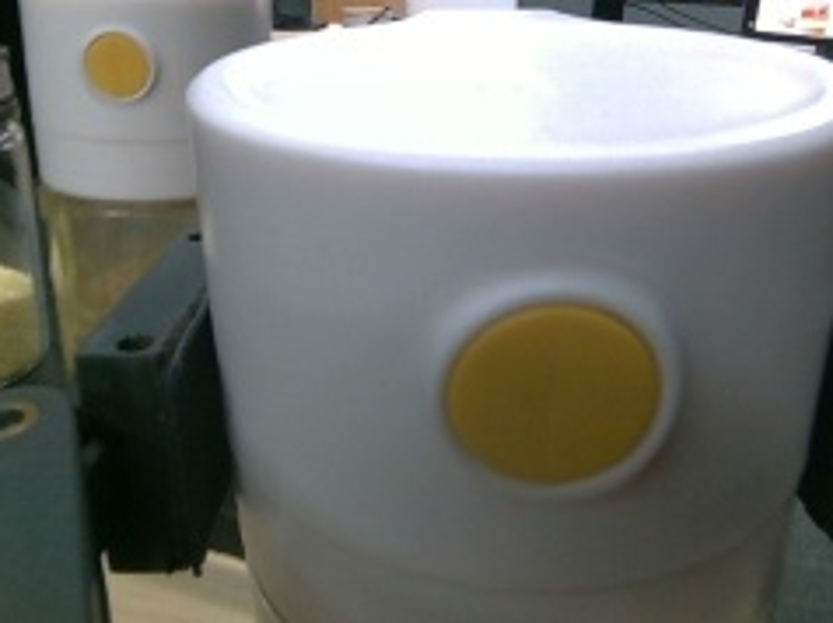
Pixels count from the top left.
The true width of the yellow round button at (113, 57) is 1.5 centimetres.
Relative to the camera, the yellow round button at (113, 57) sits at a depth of 16.6 centimetres.
